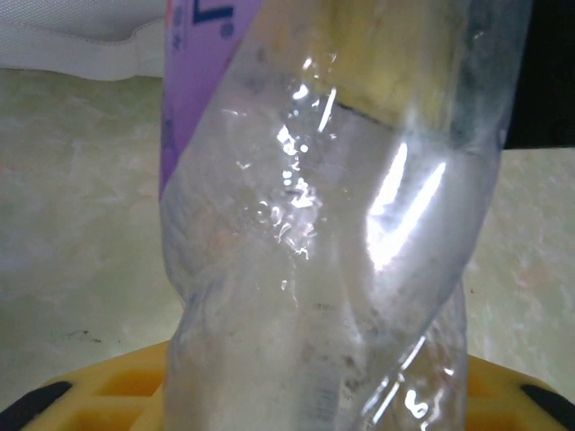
Find the depth of pixel <554, 294>.
34.8 centimeters.

Check whether the distance from the camera to pixel <531, 294> exceeds 20 centimeters. Reply YES or NO.
YES.

Depth estimate for pixel <48, 347>, please.
18.0 centimeters.

From the camera, how far is pixel <4, 239>?
19.2 centimeters.

